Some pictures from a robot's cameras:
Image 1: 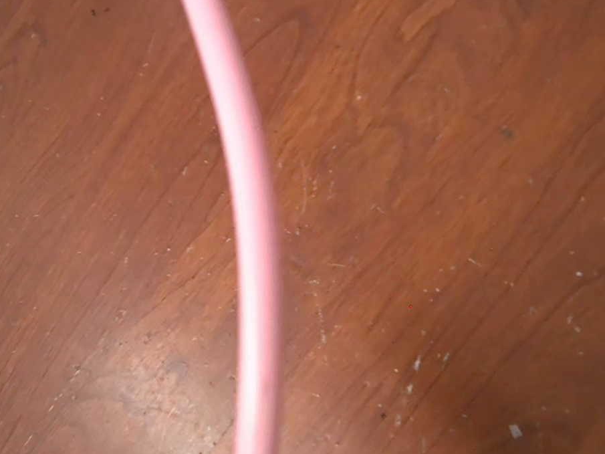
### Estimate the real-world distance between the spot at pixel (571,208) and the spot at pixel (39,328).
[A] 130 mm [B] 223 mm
[B] 223 mm

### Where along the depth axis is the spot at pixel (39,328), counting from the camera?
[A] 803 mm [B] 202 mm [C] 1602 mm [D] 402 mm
[B] 202 mm

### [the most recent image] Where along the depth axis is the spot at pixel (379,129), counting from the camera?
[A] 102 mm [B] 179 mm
[B] 179 mm

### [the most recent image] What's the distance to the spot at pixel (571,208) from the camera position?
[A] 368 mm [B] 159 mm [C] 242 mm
[B] 159 mm

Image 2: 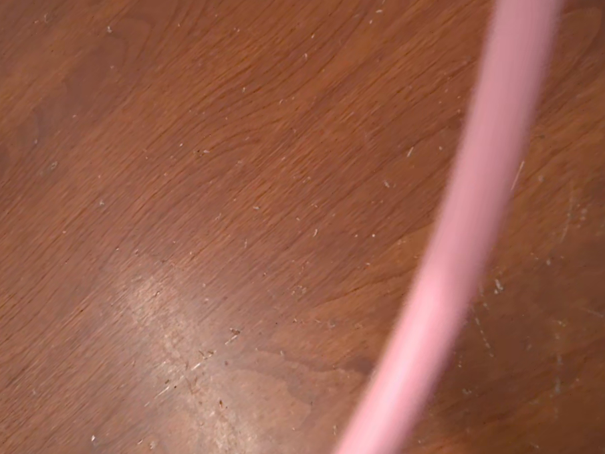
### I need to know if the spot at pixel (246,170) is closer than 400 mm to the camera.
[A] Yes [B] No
[A] Yes

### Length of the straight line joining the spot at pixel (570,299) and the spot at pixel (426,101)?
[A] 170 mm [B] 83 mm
[B] 83 mm

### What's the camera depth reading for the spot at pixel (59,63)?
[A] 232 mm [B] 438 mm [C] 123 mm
[A] 232 mm

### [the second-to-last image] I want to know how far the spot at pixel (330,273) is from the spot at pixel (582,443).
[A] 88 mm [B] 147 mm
[A] 88 mm

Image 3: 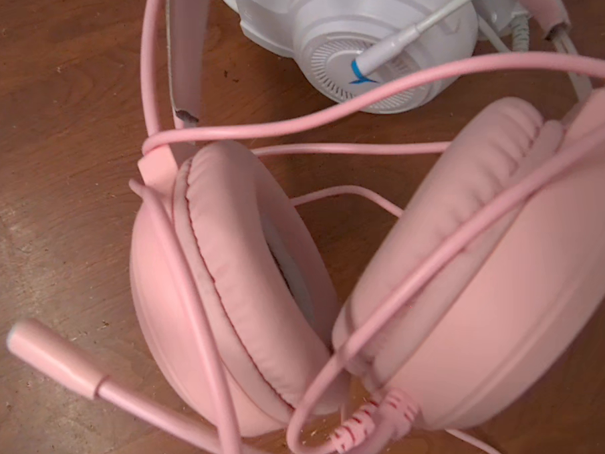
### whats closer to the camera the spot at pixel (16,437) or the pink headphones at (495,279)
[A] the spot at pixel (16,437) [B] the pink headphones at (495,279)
[B] the pink headphones at (495,279)

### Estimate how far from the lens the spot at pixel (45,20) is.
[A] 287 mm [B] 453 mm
[A] 287 mm

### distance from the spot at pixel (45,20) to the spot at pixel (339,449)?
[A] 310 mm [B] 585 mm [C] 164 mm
[A] 310 mm

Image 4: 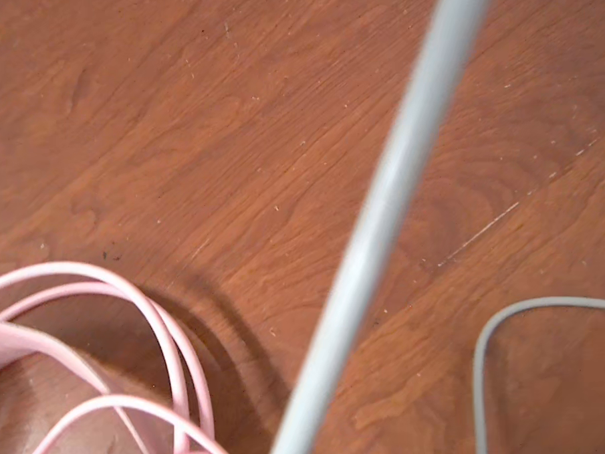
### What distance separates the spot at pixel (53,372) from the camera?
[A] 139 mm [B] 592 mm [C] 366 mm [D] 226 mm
[D] 226 mm

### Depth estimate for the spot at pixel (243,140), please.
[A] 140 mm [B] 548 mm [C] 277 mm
[C] 277 mm

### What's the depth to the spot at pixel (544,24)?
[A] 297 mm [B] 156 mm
[A] 297 mm

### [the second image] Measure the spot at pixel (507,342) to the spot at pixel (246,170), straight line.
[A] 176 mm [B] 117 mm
[B] 117 mm

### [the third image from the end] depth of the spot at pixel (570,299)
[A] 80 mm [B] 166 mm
[B] 166 mm

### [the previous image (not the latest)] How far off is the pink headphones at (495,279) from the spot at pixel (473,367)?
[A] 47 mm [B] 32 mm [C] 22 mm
[C] 22 mm

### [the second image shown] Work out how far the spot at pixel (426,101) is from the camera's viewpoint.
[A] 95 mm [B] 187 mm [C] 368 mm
[B] 187 mm

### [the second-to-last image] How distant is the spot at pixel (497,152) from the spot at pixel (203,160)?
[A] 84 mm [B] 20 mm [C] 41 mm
[A] 84 mm

